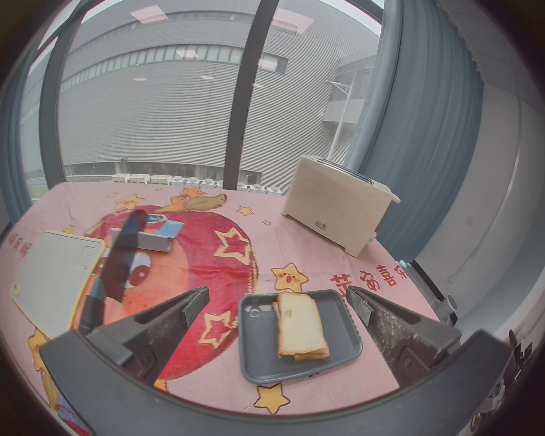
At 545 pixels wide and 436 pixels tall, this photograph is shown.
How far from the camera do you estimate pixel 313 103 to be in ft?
1.988

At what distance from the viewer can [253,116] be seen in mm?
609

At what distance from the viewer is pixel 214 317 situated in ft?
0.513

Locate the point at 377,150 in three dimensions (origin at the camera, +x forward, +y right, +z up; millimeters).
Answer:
(583, 503, 322)

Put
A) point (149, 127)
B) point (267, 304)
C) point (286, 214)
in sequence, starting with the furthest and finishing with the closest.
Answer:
point (149, 127), point (286, 214), point (267, 304)

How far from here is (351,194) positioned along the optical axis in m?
0.279

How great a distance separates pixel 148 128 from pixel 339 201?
35.78 inches

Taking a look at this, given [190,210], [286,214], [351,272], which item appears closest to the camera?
[351,272]

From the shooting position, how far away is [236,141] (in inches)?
24.58

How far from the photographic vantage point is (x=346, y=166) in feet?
2.251

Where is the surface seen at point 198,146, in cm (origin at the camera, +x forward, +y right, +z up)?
(66.1, -37.0, 35.7)

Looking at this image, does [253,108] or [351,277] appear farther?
[253,108]

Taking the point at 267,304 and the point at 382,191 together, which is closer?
the point at 267,304

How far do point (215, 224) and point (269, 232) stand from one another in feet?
0.387

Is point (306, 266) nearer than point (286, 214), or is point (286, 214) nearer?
point (306, 266)

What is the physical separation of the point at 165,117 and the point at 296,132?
25.88 inches

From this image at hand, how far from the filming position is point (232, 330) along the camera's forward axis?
0.149m

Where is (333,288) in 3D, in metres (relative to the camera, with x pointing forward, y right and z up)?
(0.232, 0.106, -0.123)

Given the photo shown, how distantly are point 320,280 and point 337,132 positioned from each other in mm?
765

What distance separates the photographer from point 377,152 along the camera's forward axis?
585 millimetres

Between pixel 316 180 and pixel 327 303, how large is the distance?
242mm

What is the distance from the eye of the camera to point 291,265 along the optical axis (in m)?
0.260

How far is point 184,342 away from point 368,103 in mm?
983
